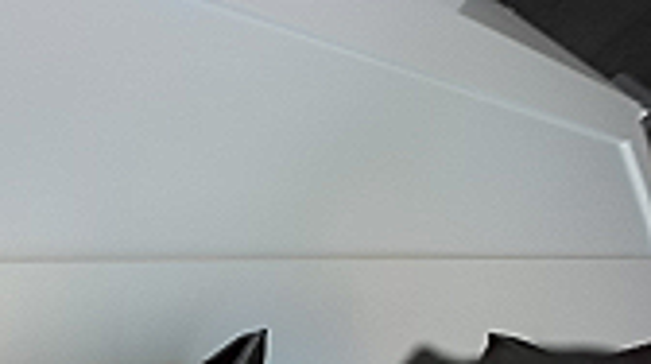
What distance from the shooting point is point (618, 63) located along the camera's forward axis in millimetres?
714

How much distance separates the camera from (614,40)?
72.2 cm
